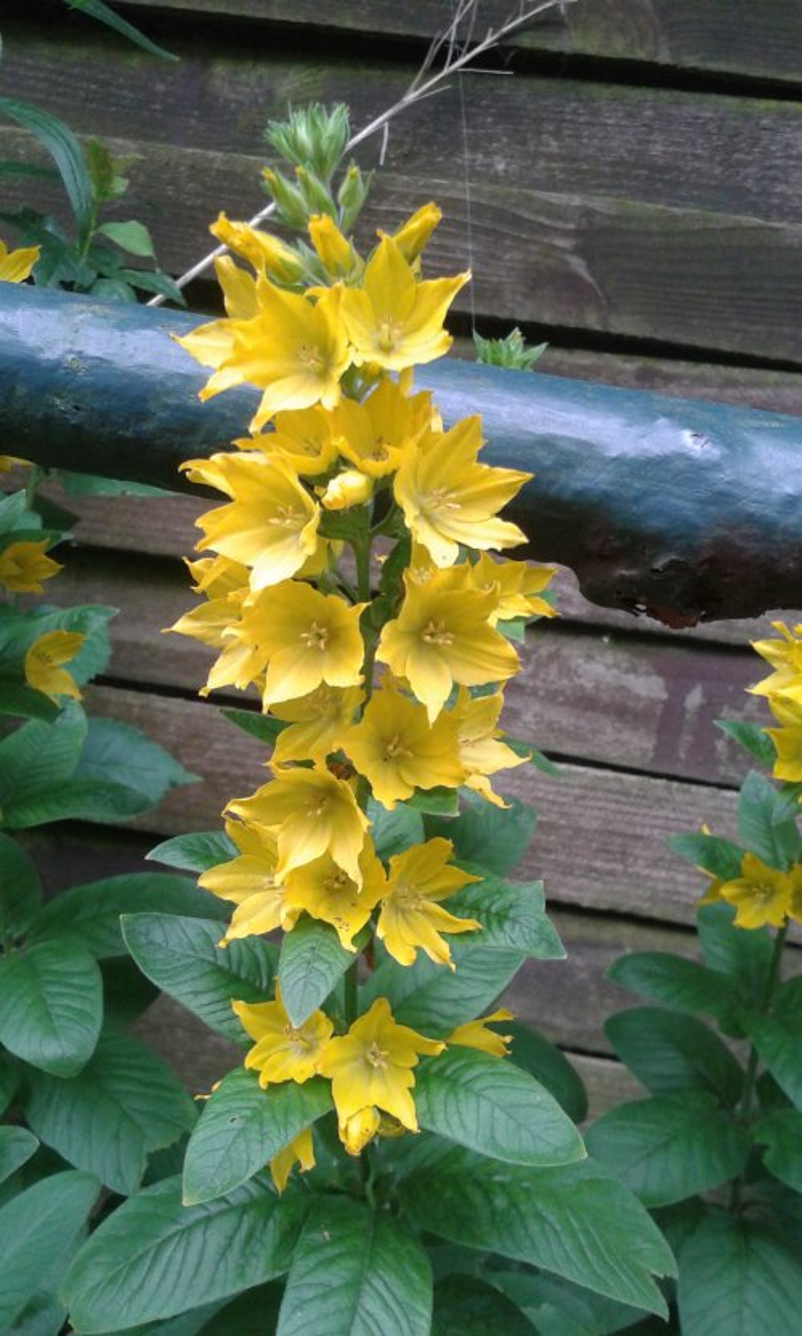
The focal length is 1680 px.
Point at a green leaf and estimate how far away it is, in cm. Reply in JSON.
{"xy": [546, 1221], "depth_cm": 64.8}
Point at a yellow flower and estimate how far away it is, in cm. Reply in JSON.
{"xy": [281, 352], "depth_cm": 54.4}
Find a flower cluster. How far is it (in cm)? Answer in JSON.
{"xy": [350, 637], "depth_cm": 55.2}
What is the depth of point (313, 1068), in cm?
61.8
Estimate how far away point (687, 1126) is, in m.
0.889
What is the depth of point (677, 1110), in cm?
90.4
